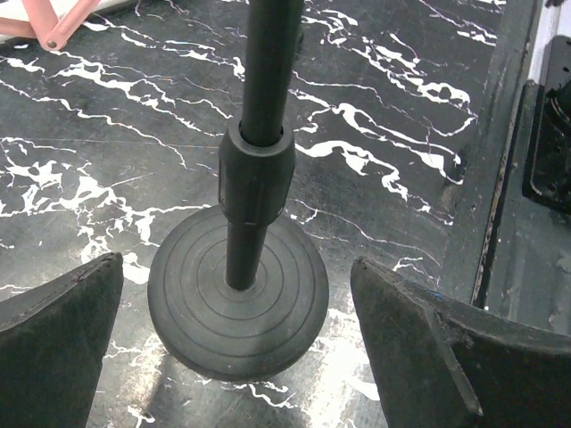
Taking depth into account, the spot at <53, 369> and the spot at <331, 22> are 377mm apart.
Taking depth into account, the spot at <459, 263> and the black round-base stand at <263, 321> are 141mm apart.
Taking depth into account, the spot at <370, 219> and the spot at <444, 66> are 185mm apart.
